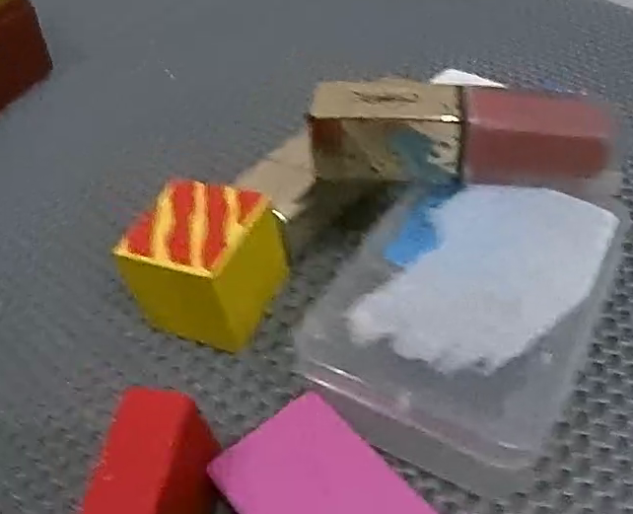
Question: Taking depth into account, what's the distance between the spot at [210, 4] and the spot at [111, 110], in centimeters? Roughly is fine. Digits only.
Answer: 11

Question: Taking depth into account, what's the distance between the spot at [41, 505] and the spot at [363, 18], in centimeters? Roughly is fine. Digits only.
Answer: 26

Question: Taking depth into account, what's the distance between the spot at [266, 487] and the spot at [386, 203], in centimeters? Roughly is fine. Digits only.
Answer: 10

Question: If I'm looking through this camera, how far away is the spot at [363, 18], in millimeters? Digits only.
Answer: 290

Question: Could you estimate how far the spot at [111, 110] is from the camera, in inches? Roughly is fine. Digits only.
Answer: 10

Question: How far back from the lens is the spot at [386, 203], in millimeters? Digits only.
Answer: 191

